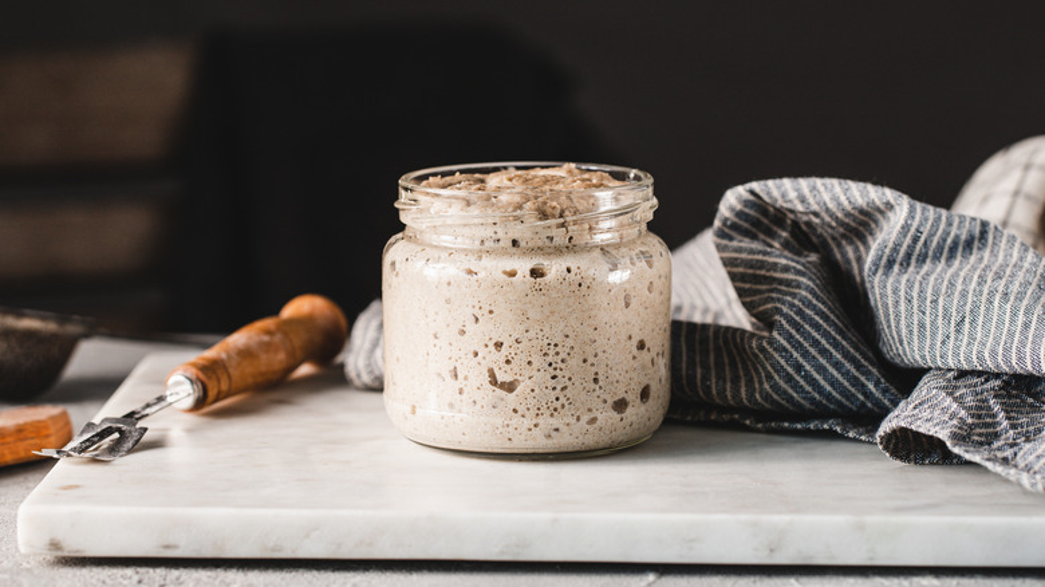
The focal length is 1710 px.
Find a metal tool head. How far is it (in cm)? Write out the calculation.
Location: (102, 440)
Endpoints: (36, 453), (148, 429)
Span in pixels = √((148 - 36)² + (453 - 429)²) = 115 px
Actual span ≈ 3.7 cm
Distance = focal length · actual span / span in pixels = 1710 · 3.7 / 115 = 55.0 cm
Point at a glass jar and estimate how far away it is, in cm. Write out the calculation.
Location: (527, 312)
Endpoints: (385, 253), (669, 374)
Span in pixels = √((669 - 385)² + (374 - 253)²) = 309 px
Actual span ≈ 9.6 cm
Distance = focal length · actual span / span in pixels = 1710 · 9.6 / 309 = 53.1 cm
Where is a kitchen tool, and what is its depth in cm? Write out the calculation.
Location: (225, 373)
Endpoints: (38, 453), (340, 311)
Span in pixels = √((340 - 38)² + (453 - 311)²) = 334 px
Actual span ≈ 12.1 cm
Distance = focal length · actual span / span in pixels = 1710 · 12.1 / 334 = 61.9 cm
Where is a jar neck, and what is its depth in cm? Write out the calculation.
Location: (527, 205)
Endpoints: (395, 205), (655, 203)
Span in pixels = √((655 - 395)² + (205 - 203)²) = 260 px
Actual span ≈ 8.1 cm
Distance = focal length · actual span / span in pixels = 1710 · 8.1 / 260 = 53.3 cm
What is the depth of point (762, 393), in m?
0.568
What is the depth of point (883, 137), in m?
0.905
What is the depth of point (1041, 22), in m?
0.886
